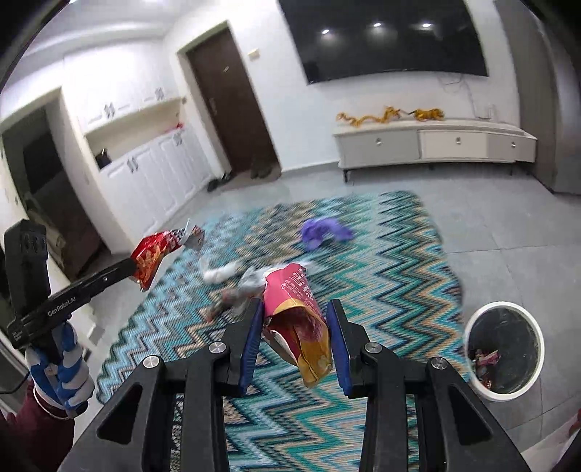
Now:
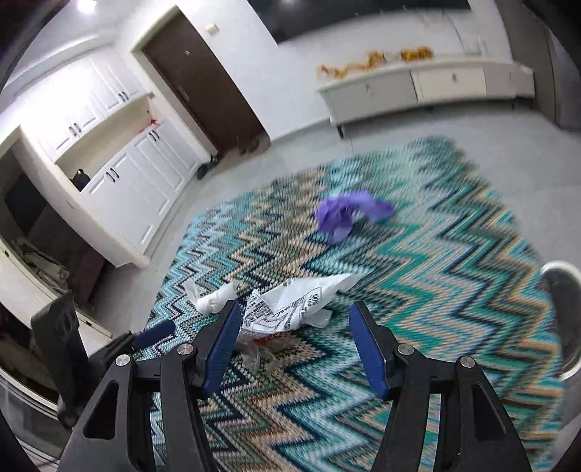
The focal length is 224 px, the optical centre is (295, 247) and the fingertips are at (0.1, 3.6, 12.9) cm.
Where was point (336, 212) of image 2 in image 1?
[313, 229]
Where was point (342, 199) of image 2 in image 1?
[320, 221]
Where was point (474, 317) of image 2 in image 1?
[390, 331]
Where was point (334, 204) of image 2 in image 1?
[314, 224]
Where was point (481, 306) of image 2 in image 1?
[397, 324]
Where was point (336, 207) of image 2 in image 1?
[315, 225]
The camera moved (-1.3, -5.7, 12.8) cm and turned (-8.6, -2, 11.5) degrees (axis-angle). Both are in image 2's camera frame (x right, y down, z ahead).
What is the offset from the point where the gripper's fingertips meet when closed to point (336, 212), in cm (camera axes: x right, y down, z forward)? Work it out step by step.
Same point in image 1: (313, 229)
Lens distortion: small
Without the rotation = (313, 229) rotated by (8.6, 2, -11.5) degrees = (314, 190)
Parallax in x = 314 - 336 = -22 px
Pixels from centre = 314 - 295 = 19 px
Depth = (focal length × move right - pixels from centre × move ahead) / parallax = (224 × (-1.3) - 19 × 12.8) / (-22) = (-291.2 - 243.2) / (-22) = -534.4 / (-22) = 24.3 cm
Right of the camera ≈ 4.6 cm
Down from the camera ≈ -3.9 cm
From the fingertips = (right, down, depth) - fingertips = (4.6, -3.9, 24.3) - (0.1, 3.6, 12.9) = (4.5, -7.5, 11.4) cm
If I closed now, would that point be between the fingertips? no
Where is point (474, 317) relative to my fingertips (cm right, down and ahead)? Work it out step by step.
Same point in image 1: (390, 331)
Lens distortion: too large to triangulate
Estimated depth ≈ 13.9 cm
Right of the camera ≈ 15.3 cm
Down from the camera ≈ 6.0 cm
From the fingertips = (right, down, depth) - fingertips = (15.3, 6.0, 13.9) - (0.1, 3.6, 12.9) = (15.2, 2.4, 1.0) cm
If I closed now, would that point be between the fingertips? no
